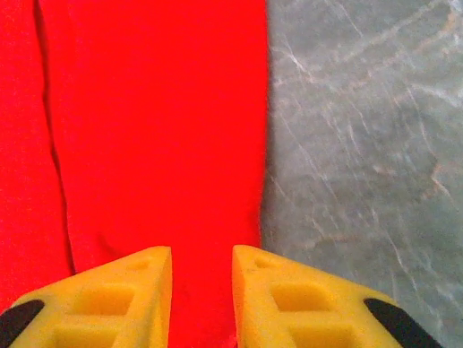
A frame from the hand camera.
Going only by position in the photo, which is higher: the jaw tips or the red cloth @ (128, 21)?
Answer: The red cloth @ (128, 21).
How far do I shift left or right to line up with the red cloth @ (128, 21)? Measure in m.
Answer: Left: 0.035 metres.
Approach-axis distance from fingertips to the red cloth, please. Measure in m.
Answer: 0.104 metres.
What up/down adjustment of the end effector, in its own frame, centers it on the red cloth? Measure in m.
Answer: Up: 0.046 metres.
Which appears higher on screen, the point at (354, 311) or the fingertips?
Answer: The fingertips.
